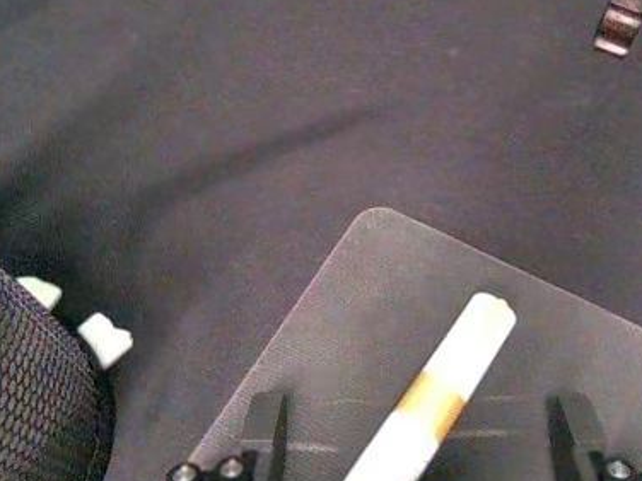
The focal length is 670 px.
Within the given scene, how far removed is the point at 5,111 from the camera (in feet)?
0.83

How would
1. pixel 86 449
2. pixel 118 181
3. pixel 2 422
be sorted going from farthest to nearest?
pixel 118 181
pixel 86 449
pixel 2 422

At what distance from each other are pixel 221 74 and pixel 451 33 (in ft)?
0.30

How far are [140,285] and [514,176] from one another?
0.13 m

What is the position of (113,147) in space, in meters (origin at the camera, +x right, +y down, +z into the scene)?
(-0.072, -0.033, 0.241)

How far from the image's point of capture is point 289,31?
26.7 centimetres

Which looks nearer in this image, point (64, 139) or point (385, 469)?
point (385, 469)

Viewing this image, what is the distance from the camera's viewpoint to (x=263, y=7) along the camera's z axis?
0.901 ft

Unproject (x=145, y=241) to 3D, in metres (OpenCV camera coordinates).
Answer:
(-0.055, 0.000, 0.220)

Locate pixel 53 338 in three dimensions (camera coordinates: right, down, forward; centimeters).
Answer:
(-6.4, 2.4, 17.2)

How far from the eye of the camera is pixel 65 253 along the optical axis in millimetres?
220

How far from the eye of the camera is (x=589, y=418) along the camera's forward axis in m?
0.17

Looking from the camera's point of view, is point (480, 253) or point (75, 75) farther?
point (75, 75)

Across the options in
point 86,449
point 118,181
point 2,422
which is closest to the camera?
point 2,422

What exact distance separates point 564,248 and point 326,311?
78 mm

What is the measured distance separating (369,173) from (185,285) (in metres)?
0.07

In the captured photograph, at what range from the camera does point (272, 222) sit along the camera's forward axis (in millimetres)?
221

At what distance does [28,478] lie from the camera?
0.16 metres

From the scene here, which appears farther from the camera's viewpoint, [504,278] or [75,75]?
[75,75]

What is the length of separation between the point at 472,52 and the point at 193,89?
0.352 ft

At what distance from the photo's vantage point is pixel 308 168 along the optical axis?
23.1 centimetres

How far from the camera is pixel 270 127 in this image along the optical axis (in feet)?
0.79

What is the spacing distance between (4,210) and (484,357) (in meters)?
0.16
